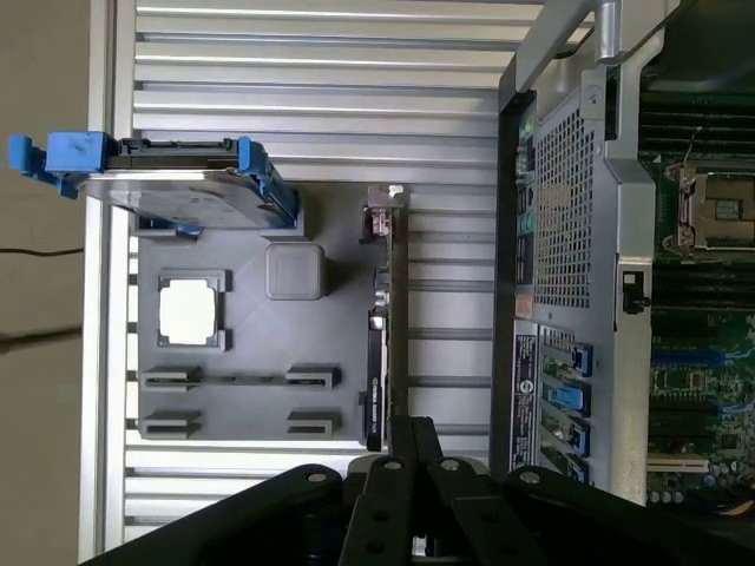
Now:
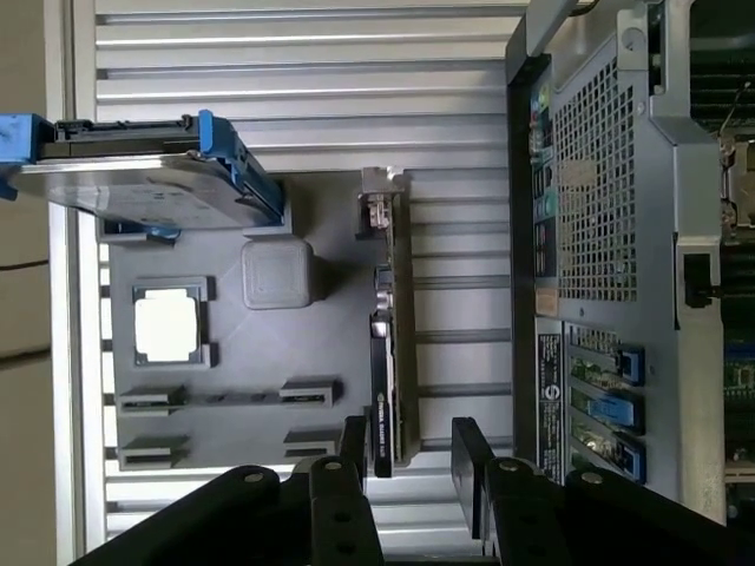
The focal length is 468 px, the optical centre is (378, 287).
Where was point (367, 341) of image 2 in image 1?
[365, 333]
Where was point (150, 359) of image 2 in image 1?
[171, 341]
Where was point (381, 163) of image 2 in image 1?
[385, 177]
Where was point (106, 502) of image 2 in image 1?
[125, 468]
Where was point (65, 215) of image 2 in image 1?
[100, 209]
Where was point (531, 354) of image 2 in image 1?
[509, 352]
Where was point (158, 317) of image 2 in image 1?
[180, 304]
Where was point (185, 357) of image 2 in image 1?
[203, 341]
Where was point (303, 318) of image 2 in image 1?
[308, 311]
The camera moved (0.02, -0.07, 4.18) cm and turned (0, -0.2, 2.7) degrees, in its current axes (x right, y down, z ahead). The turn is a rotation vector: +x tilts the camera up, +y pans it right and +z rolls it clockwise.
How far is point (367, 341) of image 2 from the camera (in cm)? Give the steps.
Match in image 1: (365, 333)
Lens distortion: small
Corrected for the turn = (365, 333) rotated by (0, 0.2, -2.7) degrees = (369, 334)
Shift in y = 334 - 341 = -7 px, too small to triangulate
Depth ≈ 33.3 cm
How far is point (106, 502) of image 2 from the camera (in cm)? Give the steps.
Match in image 1: (125, 468)
Lens distortion: small
Corrected for the turn = (125, 468) rotated by (0, 0.2, -2.7) degrees = (136, 479)
Shift in x = 136 - 106 = 30 px
Pixels from centre = 136 - 378 = -242 px
Depth = (focal length * move right - pixels from centre * move ahead) / shift = (468 * 0.02 - (-242) * 4.18) / 30 = (9.36 - (-1011.56)) / 30 = 1020.92 / 30 = 34.0 cm
